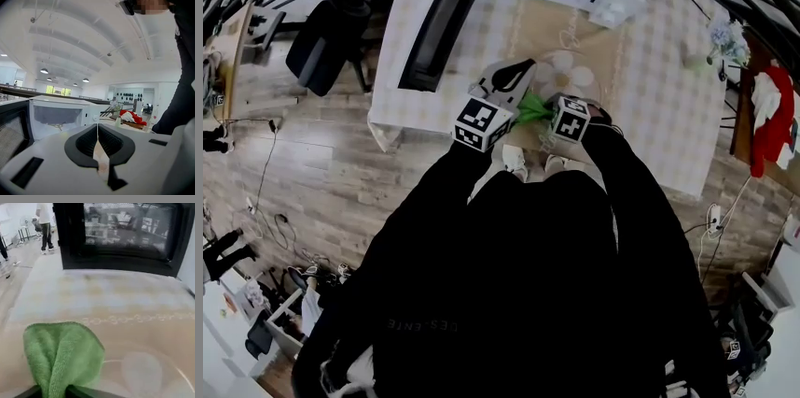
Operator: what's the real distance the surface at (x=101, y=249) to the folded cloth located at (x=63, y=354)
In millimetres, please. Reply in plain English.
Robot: In the real scene, the surface at (x=101, y=249) and the folded cloth located at (x=63, y=354) are separated by 292 mm, point to point.
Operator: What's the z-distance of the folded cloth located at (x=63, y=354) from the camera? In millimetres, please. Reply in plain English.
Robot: The range from the camera to the folded cloth located at (x=63, y=354) is 97 mm.
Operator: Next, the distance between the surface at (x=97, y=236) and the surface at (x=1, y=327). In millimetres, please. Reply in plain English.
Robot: Measured in 3D, the distance from the surface at (x=97, y=236) to the surface at (x=1, y=327) is 1375 mm.
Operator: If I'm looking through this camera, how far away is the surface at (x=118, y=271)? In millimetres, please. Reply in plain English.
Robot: The surface at (x=118, y=271) is at a depth of 373 mm.
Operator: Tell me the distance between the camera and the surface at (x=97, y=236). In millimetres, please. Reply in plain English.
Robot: Measured from the camera, the surface at (x=97, y=236) is 304 mm away.
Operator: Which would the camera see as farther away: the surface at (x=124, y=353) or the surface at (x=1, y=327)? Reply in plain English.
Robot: Ranking the surface at (x=124, y=353) and the surface at (x=1, y=327) by depth, the farther comes out as the surface at (x=1, y=327).
